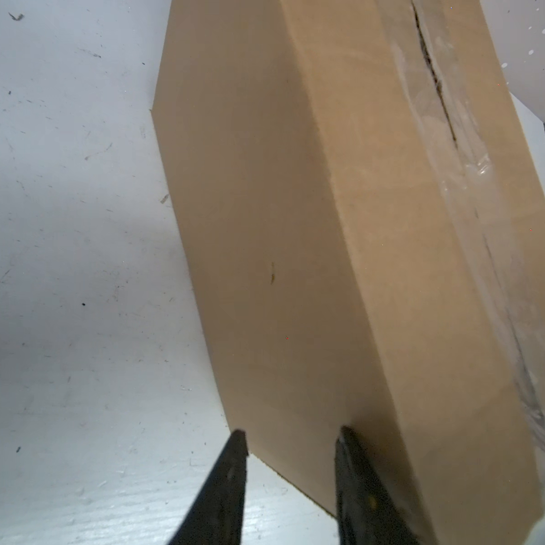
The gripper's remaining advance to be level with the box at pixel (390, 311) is 0.9cm.
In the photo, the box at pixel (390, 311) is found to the right of the gripper.
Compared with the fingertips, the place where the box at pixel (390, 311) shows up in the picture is higher.
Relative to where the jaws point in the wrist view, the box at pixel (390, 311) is 3.9cm up.
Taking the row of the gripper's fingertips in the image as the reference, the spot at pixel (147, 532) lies below it.
